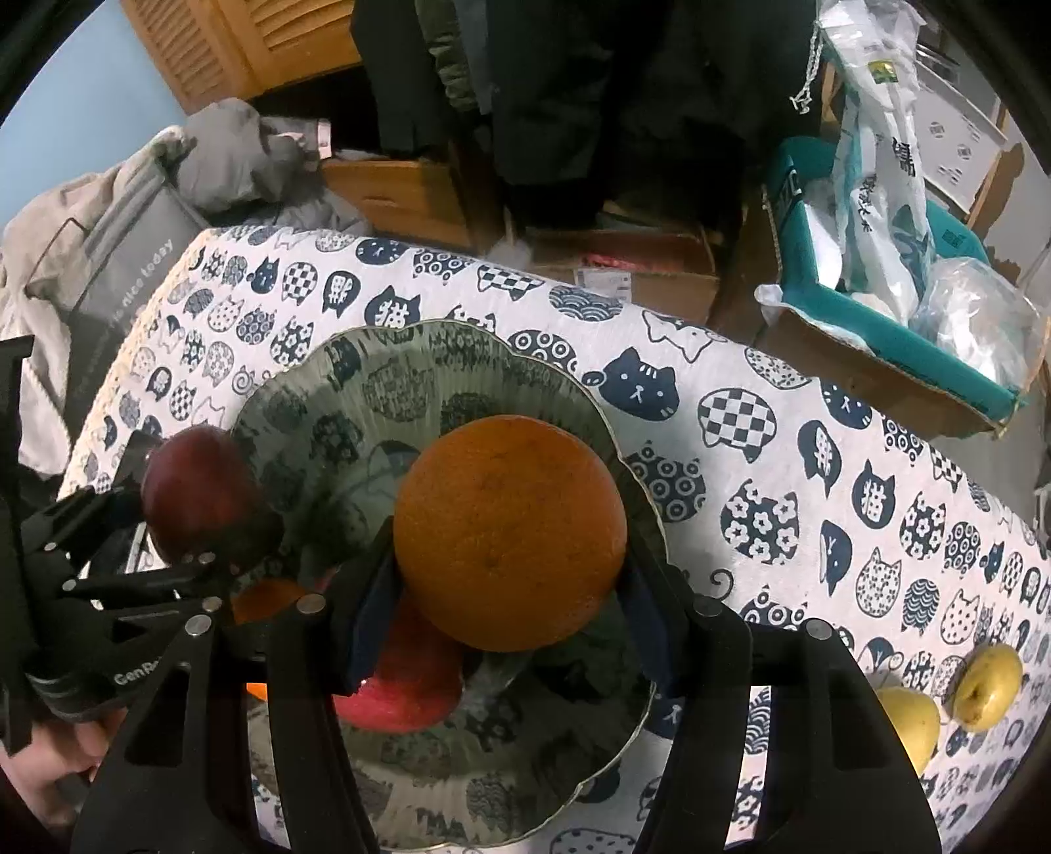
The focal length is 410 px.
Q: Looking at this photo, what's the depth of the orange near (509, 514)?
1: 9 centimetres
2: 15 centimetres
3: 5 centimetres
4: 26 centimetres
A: 1
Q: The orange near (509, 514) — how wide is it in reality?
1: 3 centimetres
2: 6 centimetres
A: 2
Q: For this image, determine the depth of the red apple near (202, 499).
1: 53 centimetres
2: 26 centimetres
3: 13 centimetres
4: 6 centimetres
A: 3
